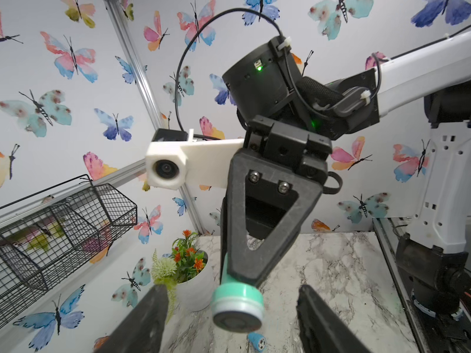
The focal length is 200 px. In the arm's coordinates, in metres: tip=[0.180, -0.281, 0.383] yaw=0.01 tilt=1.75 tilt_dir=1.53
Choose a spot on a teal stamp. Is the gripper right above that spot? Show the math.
Teal stamp: at (237, 305)
Where the gripper would land: (229, 292)
Gap right in the picture ≈ 0.006 m
Gap up in the picture ≈ -0.015 m
Picture right, in the arm's axes = (cos(yaw), sin(yaw)) = (cos(0.01), sin(0.01)) = (1.000, 0.010)
Picture up, in the arm's axes = (-sin(yaw), cos(yaw)) = (-0.010, 1.000)
Move = gap right × picture right + gap up × picture up = 0.006 × (1.000, 0.010) + (-0.015) × (-0.010, 1.000) = (0.006, -0.015) m
New position = tip + move = (0.180, -0.281) + (0.006, -0.015) = (0.186, -0.296) m
Length of the move = √(0.006² + (-0.015)²) = 0.016 m
Lined up (within 0.02 m)? 0.016 < 0.02, so yes
